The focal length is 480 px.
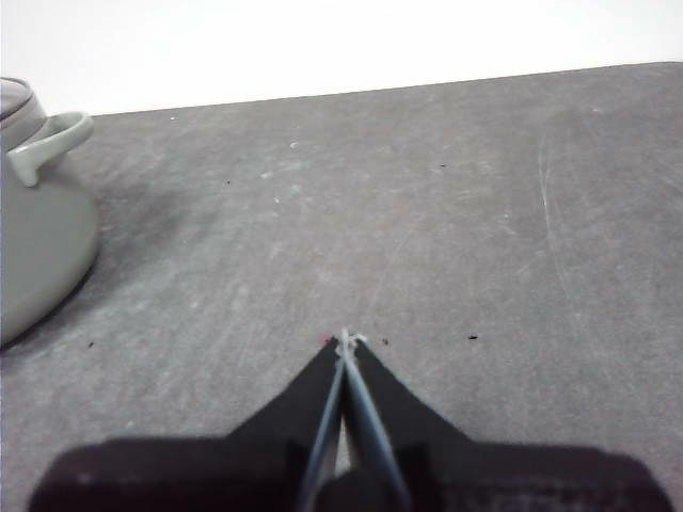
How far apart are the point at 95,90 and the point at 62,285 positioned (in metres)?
0.51

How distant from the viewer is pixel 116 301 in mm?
353

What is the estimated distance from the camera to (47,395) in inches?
11.22

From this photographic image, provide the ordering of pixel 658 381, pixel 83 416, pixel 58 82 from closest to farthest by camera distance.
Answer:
pixel 658 381, pixel 83 416, pixel 58 82

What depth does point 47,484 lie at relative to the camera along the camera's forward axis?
2.02 inches

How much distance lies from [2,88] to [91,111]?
433mm

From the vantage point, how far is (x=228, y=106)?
725 mm

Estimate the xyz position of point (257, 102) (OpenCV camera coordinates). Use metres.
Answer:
(-0.138, -0.227, 0.720)

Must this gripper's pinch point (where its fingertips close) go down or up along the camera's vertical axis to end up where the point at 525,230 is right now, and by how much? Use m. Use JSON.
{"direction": "up", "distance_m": 0.044}

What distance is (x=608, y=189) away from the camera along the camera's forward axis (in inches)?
16.00

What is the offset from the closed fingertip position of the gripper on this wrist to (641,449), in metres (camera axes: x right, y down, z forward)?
(0.132, 0.062, 0.084)

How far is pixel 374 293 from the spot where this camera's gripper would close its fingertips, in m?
0.20

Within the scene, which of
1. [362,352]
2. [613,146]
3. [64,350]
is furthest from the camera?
[613,146]

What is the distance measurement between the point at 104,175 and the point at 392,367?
44.1cm

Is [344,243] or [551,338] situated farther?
[344,243]

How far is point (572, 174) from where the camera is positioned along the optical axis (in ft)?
1.43

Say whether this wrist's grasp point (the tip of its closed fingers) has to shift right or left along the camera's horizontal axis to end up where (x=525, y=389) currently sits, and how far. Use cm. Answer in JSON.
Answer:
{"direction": "right", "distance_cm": 9.1}

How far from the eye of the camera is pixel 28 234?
304mm

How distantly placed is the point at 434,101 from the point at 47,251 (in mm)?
488

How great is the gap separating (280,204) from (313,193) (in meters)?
0.03

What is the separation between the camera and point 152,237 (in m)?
0.42

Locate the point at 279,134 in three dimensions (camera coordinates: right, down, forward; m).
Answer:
(-0.089, -0.150, 0.601)

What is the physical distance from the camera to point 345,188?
463mm

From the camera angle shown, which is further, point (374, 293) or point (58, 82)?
point (58, 82)

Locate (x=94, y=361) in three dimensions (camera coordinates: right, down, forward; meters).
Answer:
(-0.161, 0.067, 0.304)

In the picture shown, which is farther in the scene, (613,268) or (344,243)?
(344,243)

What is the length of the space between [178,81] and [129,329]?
1.654 ft
